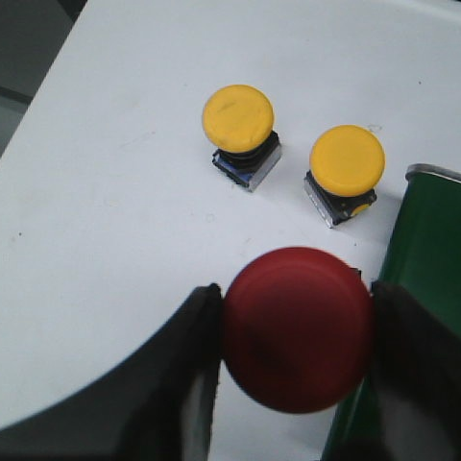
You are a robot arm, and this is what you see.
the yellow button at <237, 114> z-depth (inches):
10
